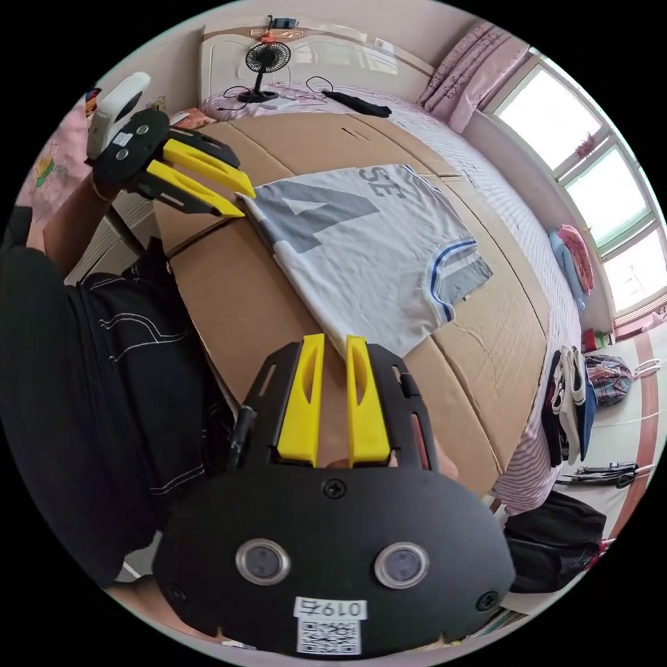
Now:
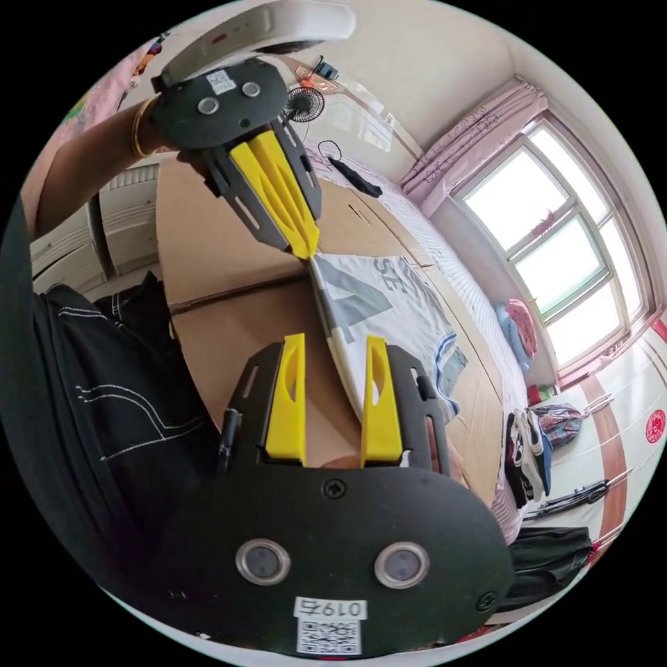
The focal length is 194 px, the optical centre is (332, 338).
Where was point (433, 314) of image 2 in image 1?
[442, 218]
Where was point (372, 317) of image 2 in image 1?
[347, 221]
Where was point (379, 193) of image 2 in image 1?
[388, 113]
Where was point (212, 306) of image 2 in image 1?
[196, 244]
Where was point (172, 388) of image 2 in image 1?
[170, 308]
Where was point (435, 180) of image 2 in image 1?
[457, 94]
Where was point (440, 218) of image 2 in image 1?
[473, 134]
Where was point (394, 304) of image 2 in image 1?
[383, 208]
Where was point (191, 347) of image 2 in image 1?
[182, 277]
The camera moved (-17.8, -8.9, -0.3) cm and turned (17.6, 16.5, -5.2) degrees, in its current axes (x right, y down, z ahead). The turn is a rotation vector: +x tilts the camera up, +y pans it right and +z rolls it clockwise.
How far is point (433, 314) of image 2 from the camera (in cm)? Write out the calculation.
Same point in image 1: (442, 218)
Lens distortion: too large to triangulate
Depth by eye ≈ 70.1 cm
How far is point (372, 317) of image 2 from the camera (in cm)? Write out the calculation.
Same point in image 1: (347, 221)
Lens distortion: too large to triangulate
Depth by eye ≈ 48.9 cm
